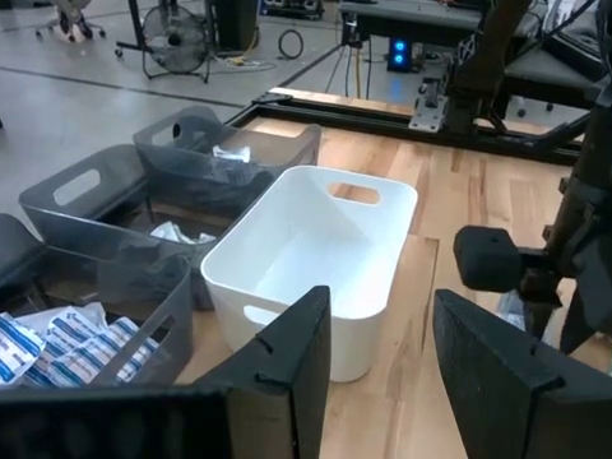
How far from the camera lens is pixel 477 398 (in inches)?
2.99

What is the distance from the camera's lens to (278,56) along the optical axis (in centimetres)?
430.3

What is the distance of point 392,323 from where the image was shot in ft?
1.20

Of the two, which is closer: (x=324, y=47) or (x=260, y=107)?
(x=260, y=107)

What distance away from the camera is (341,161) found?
634mm

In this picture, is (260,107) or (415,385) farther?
(260,107)

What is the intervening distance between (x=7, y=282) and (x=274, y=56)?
14.193 feet

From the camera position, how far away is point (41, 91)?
11.434 feet

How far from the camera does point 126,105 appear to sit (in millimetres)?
3278

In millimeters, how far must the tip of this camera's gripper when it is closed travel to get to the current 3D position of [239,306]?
200

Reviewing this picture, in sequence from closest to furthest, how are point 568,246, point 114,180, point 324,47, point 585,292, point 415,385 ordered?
point 585,292
point 568,246
point 415,385
point 114,180
point 324,47

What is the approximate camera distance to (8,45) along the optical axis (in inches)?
179.11

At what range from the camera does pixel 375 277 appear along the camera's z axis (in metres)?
0.41

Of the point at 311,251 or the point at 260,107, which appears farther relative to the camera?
the point at 260,107

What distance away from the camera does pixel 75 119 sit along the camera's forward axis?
3.02m

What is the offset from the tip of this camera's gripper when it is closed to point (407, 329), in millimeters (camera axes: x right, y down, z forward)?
(69, 69, 252)

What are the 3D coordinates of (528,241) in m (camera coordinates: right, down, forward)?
(0.265, 0.014, 0.465)

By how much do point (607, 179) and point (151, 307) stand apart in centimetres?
36.5

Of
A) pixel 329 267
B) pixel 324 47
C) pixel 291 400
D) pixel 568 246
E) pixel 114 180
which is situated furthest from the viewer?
pixel 324 47

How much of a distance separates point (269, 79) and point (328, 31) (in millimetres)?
1733

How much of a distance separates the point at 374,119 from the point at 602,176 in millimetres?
530

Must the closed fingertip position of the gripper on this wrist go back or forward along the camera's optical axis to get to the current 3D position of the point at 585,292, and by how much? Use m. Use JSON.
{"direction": "forward", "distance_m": 0.134}

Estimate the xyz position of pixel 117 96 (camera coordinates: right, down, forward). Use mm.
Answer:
(-1472, -1053, 3428)

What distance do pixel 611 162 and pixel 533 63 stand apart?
2.809 ft

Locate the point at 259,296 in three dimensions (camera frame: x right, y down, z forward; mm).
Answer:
(-30, 45, 279)

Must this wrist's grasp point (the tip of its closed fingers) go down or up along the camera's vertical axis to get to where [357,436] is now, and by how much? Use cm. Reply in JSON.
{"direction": "down", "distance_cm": 12.4}

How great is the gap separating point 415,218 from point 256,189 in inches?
7.75
